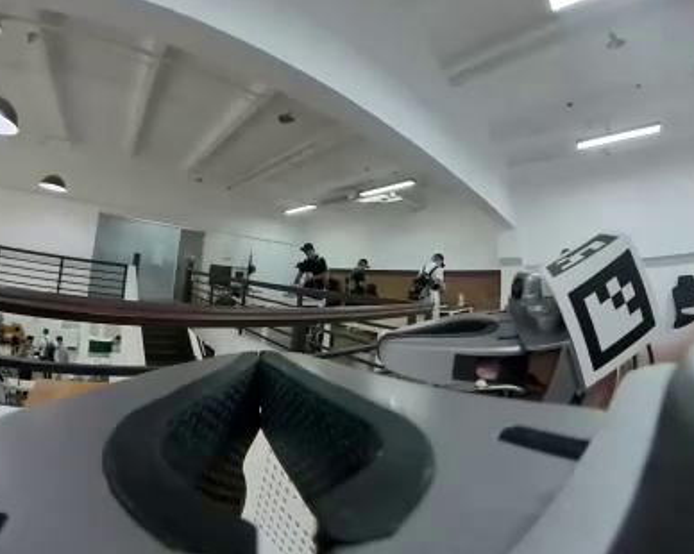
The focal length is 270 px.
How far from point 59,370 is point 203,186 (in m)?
6.694

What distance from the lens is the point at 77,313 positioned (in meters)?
0.561

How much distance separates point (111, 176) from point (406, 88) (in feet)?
20.806

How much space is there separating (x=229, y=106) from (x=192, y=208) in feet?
11.241

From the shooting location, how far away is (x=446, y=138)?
249.7cm

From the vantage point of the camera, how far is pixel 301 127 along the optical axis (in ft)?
13.232

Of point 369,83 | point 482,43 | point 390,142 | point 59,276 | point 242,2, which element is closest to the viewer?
point 242,2

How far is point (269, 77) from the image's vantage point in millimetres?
1115

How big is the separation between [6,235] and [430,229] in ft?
30.927

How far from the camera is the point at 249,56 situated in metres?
0.942

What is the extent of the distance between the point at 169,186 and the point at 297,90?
592.6 centimetres

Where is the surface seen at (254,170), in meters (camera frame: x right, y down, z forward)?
(-1.924, -2.312, 5.331)

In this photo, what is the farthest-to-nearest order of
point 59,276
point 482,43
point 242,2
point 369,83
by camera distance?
point 59,276
point 482,43
point 369,83
point 242,2

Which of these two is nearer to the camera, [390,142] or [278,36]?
[278,36]

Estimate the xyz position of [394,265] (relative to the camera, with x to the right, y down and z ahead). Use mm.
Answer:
(1055, -246, 6278)

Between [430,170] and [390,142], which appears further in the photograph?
[430,170]

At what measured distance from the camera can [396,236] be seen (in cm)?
629.4

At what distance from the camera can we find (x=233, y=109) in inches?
138.31

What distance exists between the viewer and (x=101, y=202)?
167.50 inches

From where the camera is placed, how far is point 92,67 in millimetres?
1866

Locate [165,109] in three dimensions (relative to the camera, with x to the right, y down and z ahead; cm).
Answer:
(-286.6, -275.9, 321.1)

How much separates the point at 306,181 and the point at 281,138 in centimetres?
180.6

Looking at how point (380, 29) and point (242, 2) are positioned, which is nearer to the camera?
point (242, 2)
